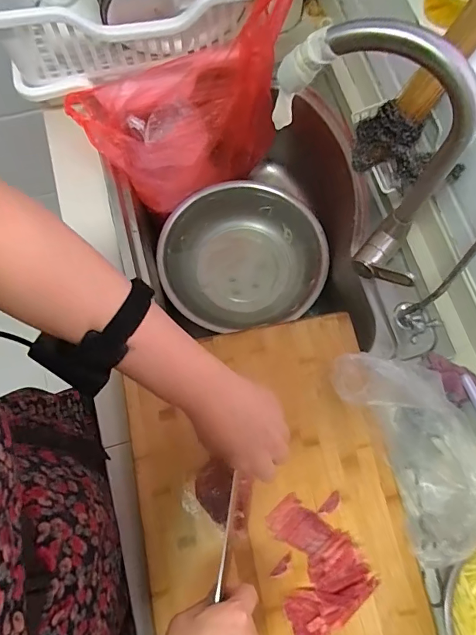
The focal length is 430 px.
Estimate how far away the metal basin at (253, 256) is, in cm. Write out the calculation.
Endpoints: (155, 258), (330, 259)
True size: about 34.4 cm
Apparent size = sqrt((330 - 155)^2 + (259 - 258)^2) = 175 px
Distance from the camera = focal length * true size / apparent size = 430 * 34.4 / 175 = 84.5 cm
